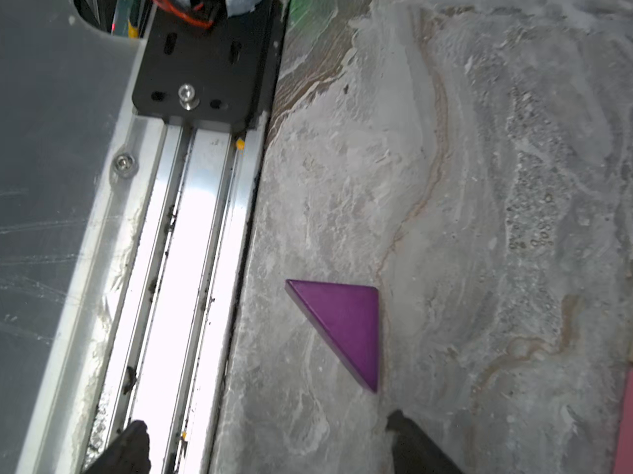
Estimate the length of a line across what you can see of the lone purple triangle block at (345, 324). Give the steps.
Physical size ≈ 3.0 cm
Edge pixels: (325, 341), (379, 299)
Size in pixels = sqrt((379 - 325)^2 + (341 - 299)^2) = 68 px
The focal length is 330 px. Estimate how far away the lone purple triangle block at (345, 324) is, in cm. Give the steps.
Distance from the camera = focal length * physical size / size in pixels = 330 * 3.0 / 68 = 14.6 cm
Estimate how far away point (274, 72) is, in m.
0.204
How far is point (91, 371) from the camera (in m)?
0.166
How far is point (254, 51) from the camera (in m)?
0.197
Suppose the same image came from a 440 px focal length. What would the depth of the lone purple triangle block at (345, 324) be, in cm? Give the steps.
Distance from the camera = focal length * physical size / size in pixels = 440 * 3.0 / 68 = 19.4 cm
